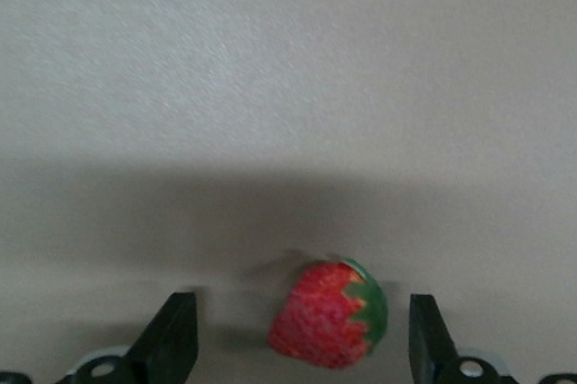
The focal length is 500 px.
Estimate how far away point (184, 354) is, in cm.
14.5
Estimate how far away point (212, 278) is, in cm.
16.3
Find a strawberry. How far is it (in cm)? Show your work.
Position in the image: (331, 322)
Edges: (308, 362), (362, 268)
Apparent size = √((362 − 308)² + (362 − 268)²) = 108 px
Physical size ≈ 3.3 cm
Depth = focal length × physical size ÷ apparent size = 500 × 3.3 ÷ 108 = 15.3 cm
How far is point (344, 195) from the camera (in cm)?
17.2
